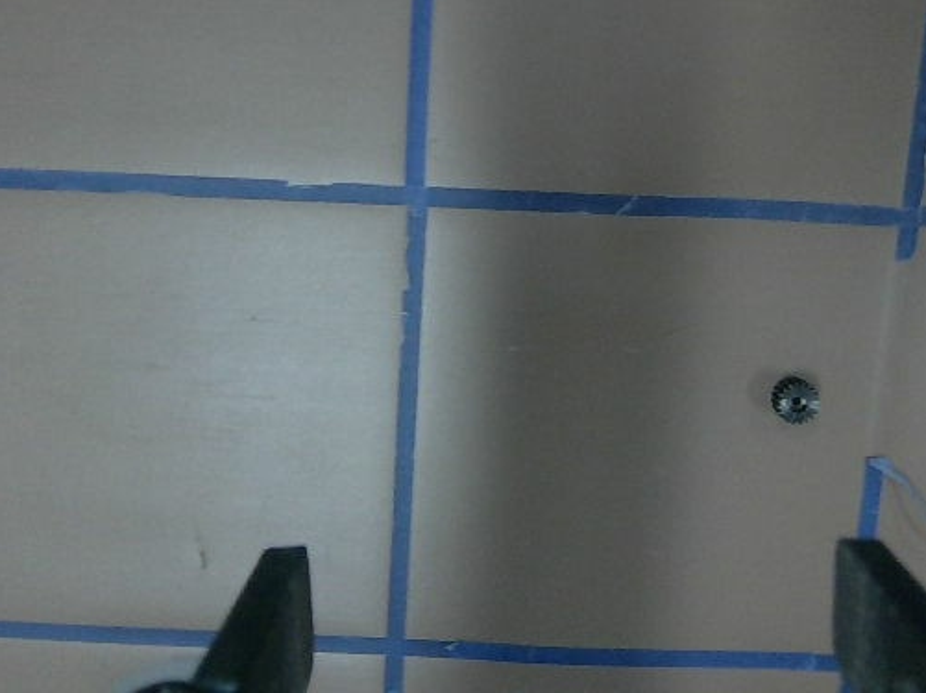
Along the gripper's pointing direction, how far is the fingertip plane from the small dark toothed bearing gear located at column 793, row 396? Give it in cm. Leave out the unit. 23.6
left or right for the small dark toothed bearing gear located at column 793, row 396 right
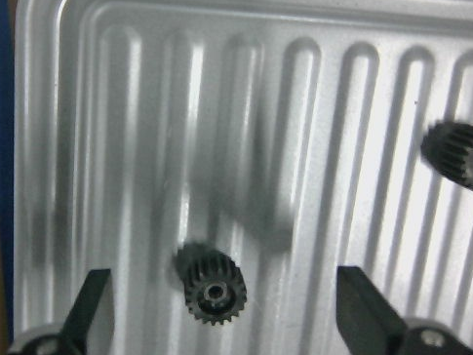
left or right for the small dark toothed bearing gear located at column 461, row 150 right
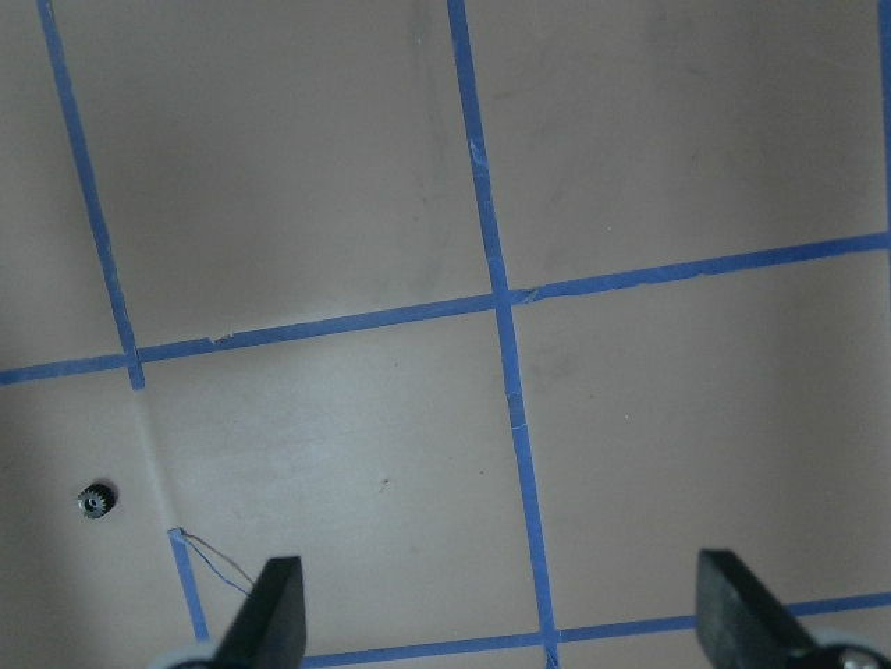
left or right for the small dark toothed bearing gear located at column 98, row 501 left
